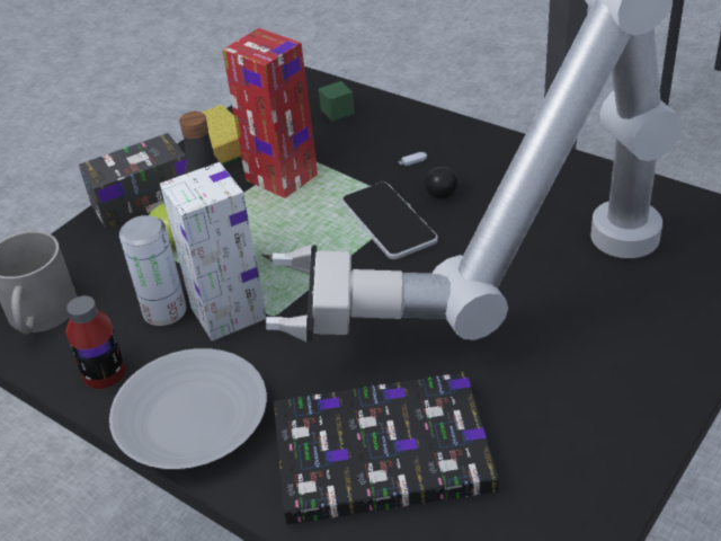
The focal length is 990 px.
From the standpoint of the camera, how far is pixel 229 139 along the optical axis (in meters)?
1.423

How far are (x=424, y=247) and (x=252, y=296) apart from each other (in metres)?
0.239

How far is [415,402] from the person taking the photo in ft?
3.441

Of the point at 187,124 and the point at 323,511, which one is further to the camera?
the point at 187,124

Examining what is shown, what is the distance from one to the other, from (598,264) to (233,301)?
1.465 feet

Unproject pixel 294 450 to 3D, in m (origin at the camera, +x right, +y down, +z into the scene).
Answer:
(-0.067, 0.183, 1.013)

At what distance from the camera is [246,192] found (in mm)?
1388

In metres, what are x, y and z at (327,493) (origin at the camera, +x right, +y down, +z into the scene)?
(-0.032, 0.217, 0.970)

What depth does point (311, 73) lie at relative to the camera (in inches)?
63.87

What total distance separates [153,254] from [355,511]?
1.221 ft

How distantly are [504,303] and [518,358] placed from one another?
83 mm

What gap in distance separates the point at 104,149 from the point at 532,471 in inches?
84.91

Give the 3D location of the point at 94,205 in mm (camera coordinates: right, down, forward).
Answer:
(-367, -89, 1367)

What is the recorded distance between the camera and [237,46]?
4.175 ft

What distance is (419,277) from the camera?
107.4 cm

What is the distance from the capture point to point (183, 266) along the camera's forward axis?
45.50 inches

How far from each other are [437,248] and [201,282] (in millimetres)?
321

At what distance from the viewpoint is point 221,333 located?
3.831ft

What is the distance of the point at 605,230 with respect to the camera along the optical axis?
1.217m

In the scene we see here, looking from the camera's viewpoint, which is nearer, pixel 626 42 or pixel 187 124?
pixel 626 42
